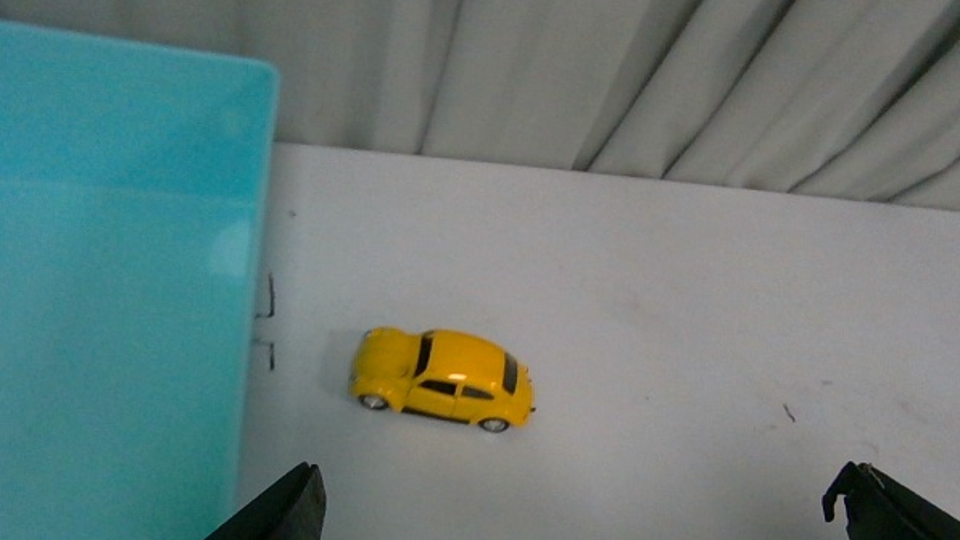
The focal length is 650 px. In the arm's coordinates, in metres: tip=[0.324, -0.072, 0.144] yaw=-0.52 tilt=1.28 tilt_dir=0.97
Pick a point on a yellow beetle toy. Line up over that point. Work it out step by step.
Yellow beetle toy: pixel (446, 381)
Where the gripper would land: below the image
Offset right in the image ~ 0.008 m
Offset up in the image ~ 0.160 m
Image right, in the arm's axes = (cos(yaw), sin(yaw)) = (cos(-0.52), sin(-0.52)) = (0.868, -0.497)
Image up, in the arm's axes = (-sin(yaw), cos(yaw)) = (0.497, 0.868)
Move = offset right * image right + offset up * image up = 0.008 * (0.868, -0.497) + 0.160 * (0.497, 0.868) = (0.086, 0.135) m
Goal = tip + move = (0.324, -0.072) + (0.086, 0.135) = (0.410, 0.063) m
Distance to move = sqrt(0.086**2 + 0.135**2) = 0.160 m
Lined up before the move (within 0.02 m)? 0.160 >= 0.02, so no
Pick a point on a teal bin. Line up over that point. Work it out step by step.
Teal bin: pixel (113, 342)
Where the gripper would land: below the image
Offset right in the image ~ -0.168 m
Offset up in the image ~ 0.172 m
Image right, in the arm's axes = (cos(yaw), sin(yaw)) = (cos(-0.52), sin(-0.52)) = (0.868, -0.497)
Image up, in the arm's axes = (-sin(yaw), cos(yaw)) = (0.497, 0.868)
Move = offset right * image right + offset up * image up = -0.168 * (0.868, -0.497) + 0.172 * (0.497, 0.868) = (-0.060, 0.233) m
Goal = tip + move = (0.324, -0.072) + (-0.060, 0.233) = (0.264, 0.161) m
Distance to move = sqrt((-0.060)**2 + 0.233**2) = 0.241 m
Lined up before the move (within 0.02 m)? 0.241 >= 0.02, so no
